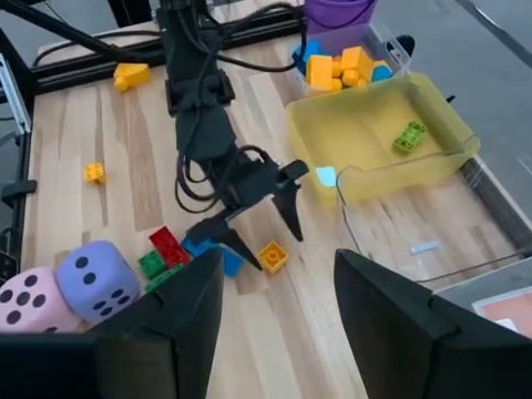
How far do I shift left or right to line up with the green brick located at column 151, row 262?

Left 15.1 centimetres

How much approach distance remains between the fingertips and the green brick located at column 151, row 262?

36.5 centimetres

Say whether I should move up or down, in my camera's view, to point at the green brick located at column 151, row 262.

Down

